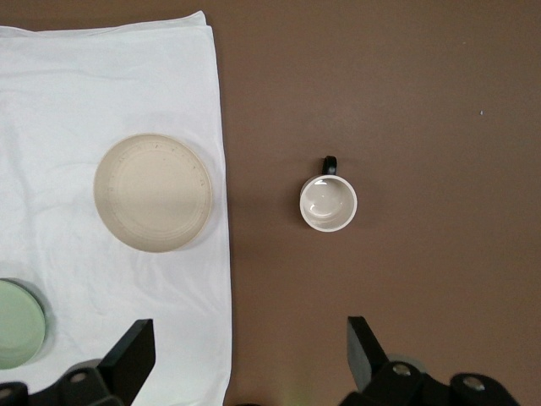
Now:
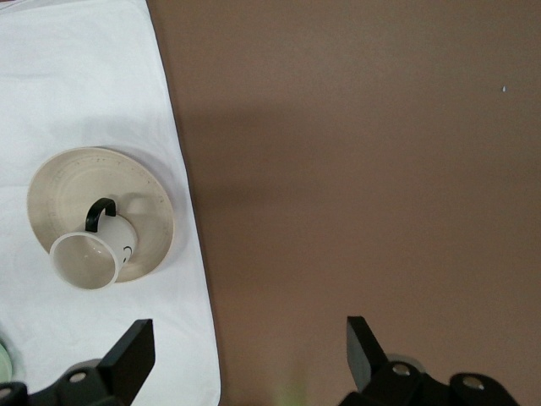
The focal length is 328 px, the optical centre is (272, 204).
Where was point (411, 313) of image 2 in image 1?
[410, 307]
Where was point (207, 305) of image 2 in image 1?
[228, 284]
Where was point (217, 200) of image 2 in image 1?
[248, 187]
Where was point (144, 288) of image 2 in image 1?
[175, 262]
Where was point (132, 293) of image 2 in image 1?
[163, 266]
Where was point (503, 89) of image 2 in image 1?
[481, 112]
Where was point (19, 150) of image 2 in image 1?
[95, 135]
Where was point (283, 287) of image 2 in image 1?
[297, 271]
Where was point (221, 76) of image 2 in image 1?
[262, 88]
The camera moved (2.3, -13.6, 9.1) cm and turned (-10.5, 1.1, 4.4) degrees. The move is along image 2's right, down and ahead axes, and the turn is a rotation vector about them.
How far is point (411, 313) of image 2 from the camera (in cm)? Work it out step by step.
Match in image 1: (410, 307)
Lens distortion: small
With the camera's turn undone = (410, 307) rotated by (10.5, -1.1, -4.4) degrees = (403, 233)
Disparity in y = 233 - 313 = -80 px
Pixels from centre = 233 - 204 = 29 px
Depth = (focal length * move down - pixels from centre * move ahead) / disparity = (328 * (-13.6) - 29 * 9.1) / (-80) = (-4460.8 - 263.9) / (-80) = -4724.7 / (-80) = 59.1 cm
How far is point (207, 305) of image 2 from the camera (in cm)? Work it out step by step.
Match in image 1: (228, 284)
Lens distortion: small
With the camera's turn undone = (228, 284) rotated by (10.5, -1.1, -4.4) degrees = (227, 226)
Disparity in y = 226 - 305 = -79 px
Pixels from centre = 226 - 204 = 22 px
Depth = (focal length * move down - pixels from centre * move ahead) / disparity = (328 * (-13.6) - 22 * 9.1) / (-79) = (-4460.8 - 200.2) / (-79) = -4661 / (-79) = 59.0 cm
